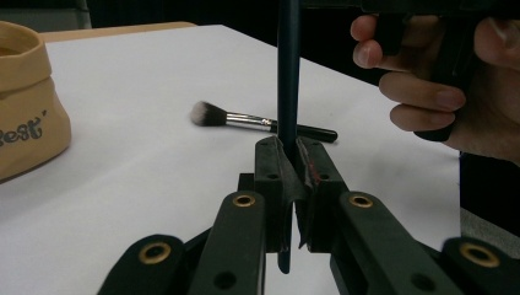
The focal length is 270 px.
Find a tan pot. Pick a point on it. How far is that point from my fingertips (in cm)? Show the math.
Where the fingertips would meet: pixel (283, 165), depth: about 11.4 cm
Tan pot: pixel (34, 122), depth: about 16.6 cm
Ahead = object depth - fingertip depth = 16.6 - 11.4 = 5.2 cm
Right of the fingertips: about -15.1 cm
Down from the fingertips: about -2.4 cm
Distance = sqrt(ahead^2 + right^2 + down^2) = sqrt(5.2^2 + (-15.1)^2 + (-2.4)^2) = 16.1 cm
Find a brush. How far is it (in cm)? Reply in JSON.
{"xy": [209, 114], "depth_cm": 25.8}
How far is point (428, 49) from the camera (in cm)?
19.6
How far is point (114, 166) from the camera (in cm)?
19.9
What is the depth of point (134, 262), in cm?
5.3
